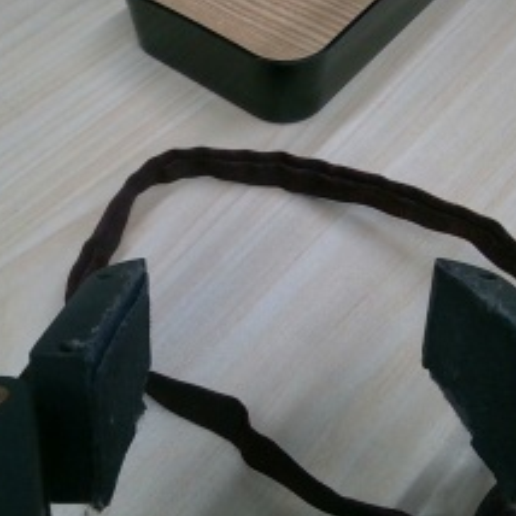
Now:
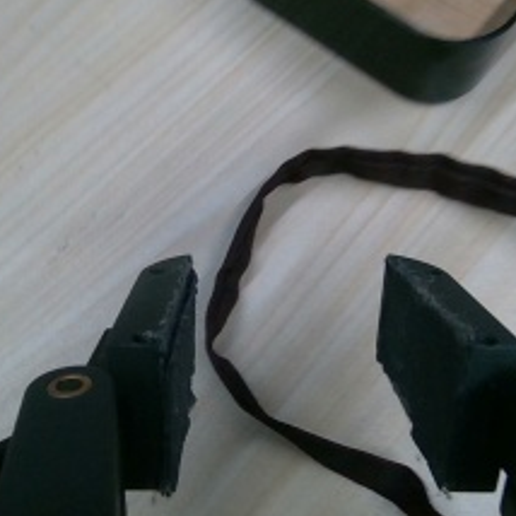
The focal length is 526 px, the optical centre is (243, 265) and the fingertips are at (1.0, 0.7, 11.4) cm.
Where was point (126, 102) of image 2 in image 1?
[33, 126]
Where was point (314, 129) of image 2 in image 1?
[185, 142]
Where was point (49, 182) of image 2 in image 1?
out of view
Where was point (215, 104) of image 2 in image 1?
[106, 126]
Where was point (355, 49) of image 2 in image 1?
[224, 84]
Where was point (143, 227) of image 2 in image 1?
[34, 220]
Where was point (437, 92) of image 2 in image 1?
[289, 114]
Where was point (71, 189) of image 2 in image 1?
out of view
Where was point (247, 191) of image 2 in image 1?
[124, 189]
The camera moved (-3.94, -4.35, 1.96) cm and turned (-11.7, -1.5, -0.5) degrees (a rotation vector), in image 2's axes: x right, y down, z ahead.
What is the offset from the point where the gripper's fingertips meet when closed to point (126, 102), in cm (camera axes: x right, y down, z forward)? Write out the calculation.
Match in image 1: (33, 126)
Lens distortion: small
Without the rotation = (33, 126) rotated by (11.7, 1.5, 0.5) degrees = (35, 3)
Parallax in y = 3 - 102 = -99 px
Pixels from centre = 3 - 265 = -262 px
Depth = (focal length · move down - pixels from centre · move ahead) / parallax = (526 · (-4.35) - (-262) · 1.96) / (-99) = (-2288.1 - (-513.52)) / (-99) = -1774.58 / (-99) = 17.9 cm
Right of the camera = (x - centre x) · depth / focal length = (126 - 243) · 17.9 / 526 = -4.0 cm
Down from the camera = (y - centre y) · depth / focal length = (102 - 265) · 17.9 / 526 = -5.5 cm
Offset = (right, down, depth) - fingertips = (-4.0, -5.5, 17.9) - (1.0, 0.7, 11.4) = (-5.0, -6.2, 6.5) cm
If I closed now, would that point be between the fingertips? no
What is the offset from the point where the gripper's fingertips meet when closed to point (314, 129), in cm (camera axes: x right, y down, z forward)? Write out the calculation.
Match in image 1: (185, 142)
Lens distortion: small
Without the rotation = (185, 142) rotated by (11.7, 1.5, 0.5) degrees = (197, 21)
Parallax in x = 197 - 314 = -117 px
Pixels from centre = 197 - 243 = -46 px
Depth = (focal length · move right - pixels from centre · move ahead) / parallax = (526 · (-3.94) - (-46) · 1.96) / (-117) = (-2072.44 - (-90.16)) / (-117) = -1982.28 / (-117) = 16.9 cm
Right of the camera = (x - centre x) · depth / focal length = (314 - 243) · 16.9 / 526 = 2.3 cm
Down from the camera = (y - centre y) · depth / focal length = (129 - 265) · 16.9 / 526 = -4.4 cm
Offset = (right, down, depth) - fingertips = (2.3, -4.4, 16.9) - (1.0, 0.7, 11.4) = (1.3, -5.1, 5.5) cm
If I closed now, would that point be between the fingertips? no
